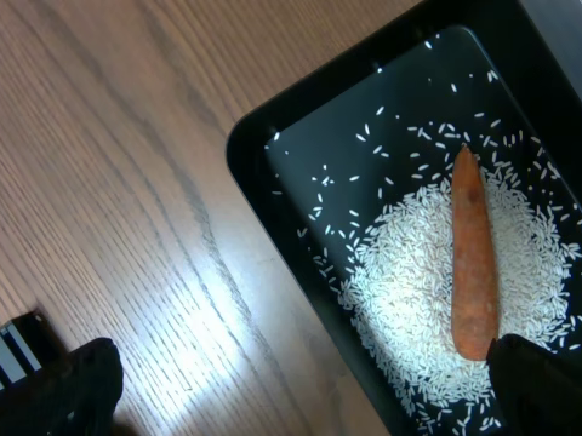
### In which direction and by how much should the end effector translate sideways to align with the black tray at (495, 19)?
Right: 11.5 cm.

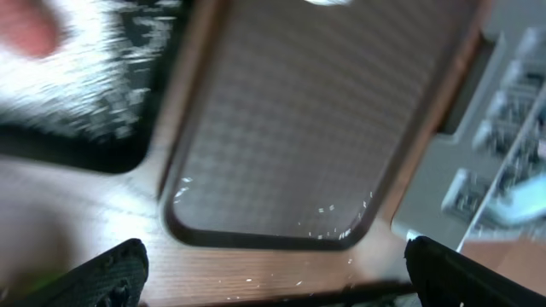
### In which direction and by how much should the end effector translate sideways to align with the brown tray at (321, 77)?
Right: 4.8 cm.

